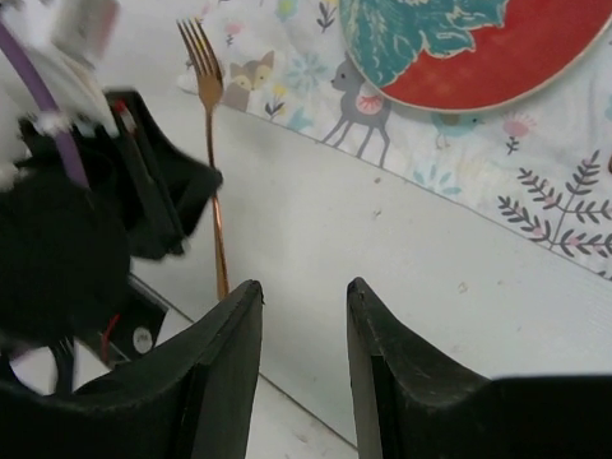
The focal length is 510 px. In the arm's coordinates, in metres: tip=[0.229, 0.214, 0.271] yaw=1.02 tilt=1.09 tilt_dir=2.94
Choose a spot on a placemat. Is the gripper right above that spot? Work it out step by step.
Placemat: pixel (524, 163)
Where the gripper would land: (506, 281)
Error right in the picture ~ 0.019 m
Error up in the picture ~ 0.081 m
Picture right, in the arm's axes = (cos(yaw), sin(yaw)) = (cos(1.02), sin(1.02)) = (0.523, 0.852)
Picture up, in the arm's axes = (-sin(yaw), cos(yaw)) = (-0.852, 0.523)
Move = error right * picture right + error up * picture up = 0.019 * (0.523, 0.852) + 0.081 * (-0.852, 0.523) = (-0.059, 0.059) m
New position = tip + move = (0.229, 0.214) + (-0.059, 0.059) = (0.170, 0.273) m
Length of the move = sqrt((-0.059)**2 + 0.059**2) = 0.083 m
Lined up (within 0.02 m)? 0.083 >= 0.02, so no
